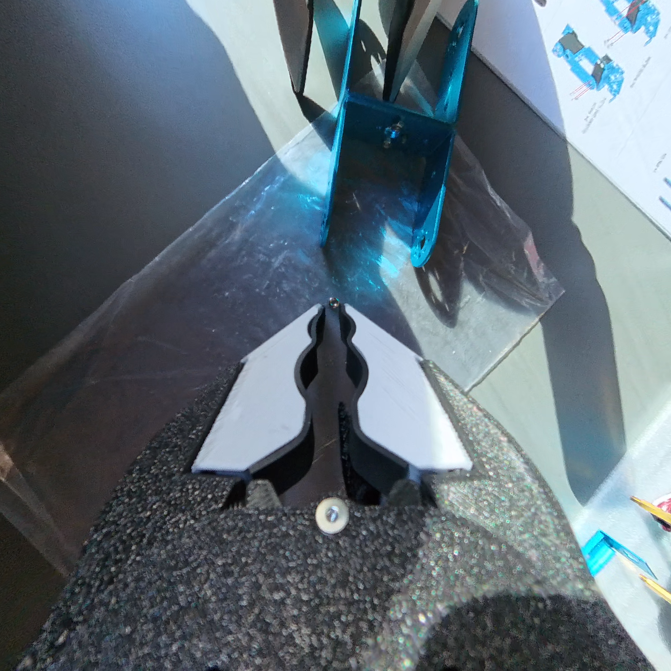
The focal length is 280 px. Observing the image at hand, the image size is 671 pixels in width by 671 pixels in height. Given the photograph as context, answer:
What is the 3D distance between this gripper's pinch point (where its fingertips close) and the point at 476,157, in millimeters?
124

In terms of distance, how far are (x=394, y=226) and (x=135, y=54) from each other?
147 millimetres

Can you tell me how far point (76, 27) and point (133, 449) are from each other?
0.20 metres

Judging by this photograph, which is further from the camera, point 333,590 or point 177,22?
point 177,22

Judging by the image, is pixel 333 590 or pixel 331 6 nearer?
pixel 333 590

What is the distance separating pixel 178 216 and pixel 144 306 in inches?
1.92

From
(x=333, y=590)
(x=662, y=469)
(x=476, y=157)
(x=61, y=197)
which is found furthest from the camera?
(x=662, y=469)

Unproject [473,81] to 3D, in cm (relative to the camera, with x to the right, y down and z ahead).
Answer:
(7.9, -14.5, 16.1)

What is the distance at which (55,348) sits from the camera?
0.14 metres

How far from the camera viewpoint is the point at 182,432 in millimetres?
72

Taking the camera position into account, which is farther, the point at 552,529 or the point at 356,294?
the point at 356,294

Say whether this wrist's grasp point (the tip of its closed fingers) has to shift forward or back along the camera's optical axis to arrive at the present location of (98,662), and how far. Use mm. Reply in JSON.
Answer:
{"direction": "back", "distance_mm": 115}

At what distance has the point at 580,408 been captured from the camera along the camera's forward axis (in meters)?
0.20

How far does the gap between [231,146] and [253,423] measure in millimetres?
140

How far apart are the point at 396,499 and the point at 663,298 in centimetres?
27.3

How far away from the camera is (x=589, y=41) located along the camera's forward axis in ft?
0.56

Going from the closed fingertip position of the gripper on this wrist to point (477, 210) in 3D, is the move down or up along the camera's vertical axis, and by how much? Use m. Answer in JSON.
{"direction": "up", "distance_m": 0.060}

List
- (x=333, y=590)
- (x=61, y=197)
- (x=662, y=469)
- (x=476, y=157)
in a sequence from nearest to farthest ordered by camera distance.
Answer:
(x=333, y=590), (x=61, y=197), (x=476, y=157), (x=662, y=469)

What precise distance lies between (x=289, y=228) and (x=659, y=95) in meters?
0.25

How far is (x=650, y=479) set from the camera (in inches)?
8.31

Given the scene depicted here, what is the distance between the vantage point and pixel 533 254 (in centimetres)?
18.0

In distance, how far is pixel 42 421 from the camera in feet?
0.46

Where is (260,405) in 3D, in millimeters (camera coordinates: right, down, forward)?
(-21, 19, 79)

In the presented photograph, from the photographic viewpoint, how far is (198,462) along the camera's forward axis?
6.5cm

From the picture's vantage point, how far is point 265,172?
0.15 m

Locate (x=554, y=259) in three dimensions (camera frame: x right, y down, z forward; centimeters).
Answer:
(14.3, -4.9, 18.3)

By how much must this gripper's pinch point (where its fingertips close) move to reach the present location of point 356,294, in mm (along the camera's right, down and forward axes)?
(13, -9, 10)
